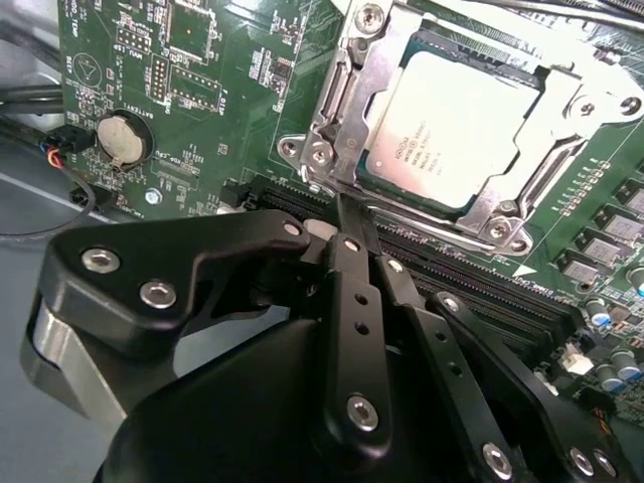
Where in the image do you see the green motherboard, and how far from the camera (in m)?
(211, 112), 0.153 m

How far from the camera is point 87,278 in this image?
0.223 ft

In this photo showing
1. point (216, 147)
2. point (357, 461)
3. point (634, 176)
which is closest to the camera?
point (357, 461)

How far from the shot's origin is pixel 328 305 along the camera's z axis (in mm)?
91

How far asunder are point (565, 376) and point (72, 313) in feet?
0.57

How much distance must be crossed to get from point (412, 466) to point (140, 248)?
0.07m

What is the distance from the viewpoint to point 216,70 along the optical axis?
0.471 feet

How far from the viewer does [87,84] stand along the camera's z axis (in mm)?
159

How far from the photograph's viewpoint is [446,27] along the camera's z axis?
0.12 metres

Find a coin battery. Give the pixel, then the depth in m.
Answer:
(123,138), 0.161 m

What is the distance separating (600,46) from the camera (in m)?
0.11

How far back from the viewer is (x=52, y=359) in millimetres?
76

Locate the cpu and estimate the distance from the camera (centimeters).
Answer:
[461,127], 12.7 centimeters

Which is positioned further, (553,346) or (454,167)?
(553,346)

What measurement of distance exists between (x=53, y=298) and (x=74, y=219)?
116 mm

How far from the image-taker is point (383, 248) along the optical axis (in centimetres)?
16.5

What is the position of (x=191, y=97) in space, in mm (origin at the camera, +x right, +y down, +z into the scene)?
(-49, -54, 151)

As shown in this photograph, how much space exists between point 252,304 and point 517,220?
0.322 ft

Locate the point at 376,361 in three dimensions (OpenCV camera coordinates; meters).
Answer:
(0.011, 0.024, 0.078)
